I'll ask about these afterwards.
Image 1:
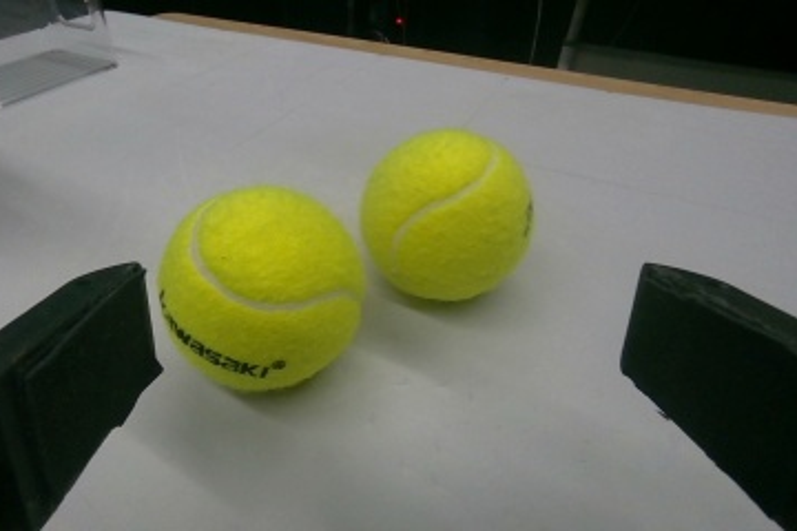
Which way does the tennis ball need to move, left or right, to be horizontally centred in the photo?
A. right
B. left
A
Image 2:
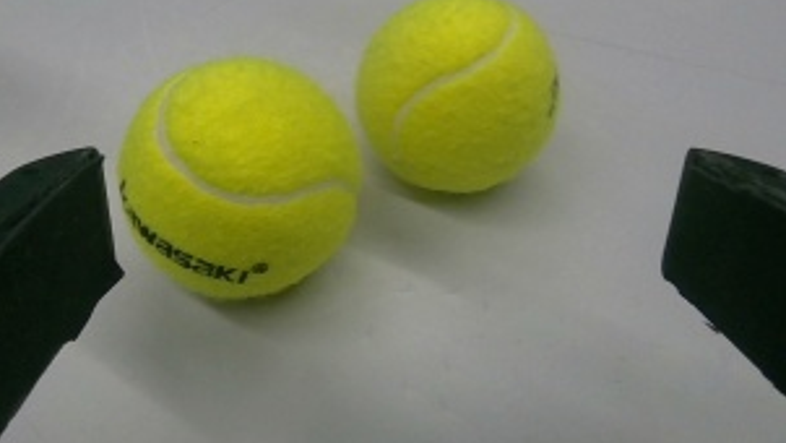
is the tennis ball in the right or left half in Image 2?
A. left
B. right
A
